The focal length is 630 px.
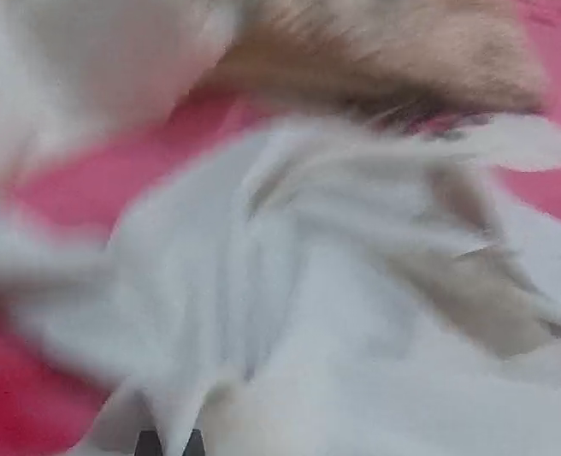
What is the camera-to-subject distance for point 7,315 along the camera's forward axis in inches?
9.77

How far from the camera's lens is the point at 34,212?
0.312 m

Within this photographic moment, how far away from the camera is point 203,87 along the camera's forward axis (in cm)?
41.9

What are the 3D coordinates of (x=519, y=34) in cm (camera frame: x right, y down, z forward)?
(19.4, -15.5, 46.9)

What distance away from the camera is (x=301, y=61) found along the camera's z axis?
406 millimetres

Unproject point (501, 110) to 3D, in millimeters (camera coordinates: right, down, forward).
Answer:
(167, -89, 454)

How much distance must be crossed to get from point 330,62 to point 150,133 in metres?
0.124

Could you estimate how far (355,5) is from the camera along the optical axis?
1.266 ft

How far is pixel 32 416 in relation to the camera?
0.703 feet

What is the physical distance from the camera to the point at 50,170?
343mm

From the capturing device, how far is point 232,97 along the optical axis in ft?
1.389

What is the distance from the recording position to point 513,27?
18.37 inches

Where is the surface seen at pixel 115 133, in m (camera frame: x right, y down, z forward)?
(-0.099, -0.058, 0.377)
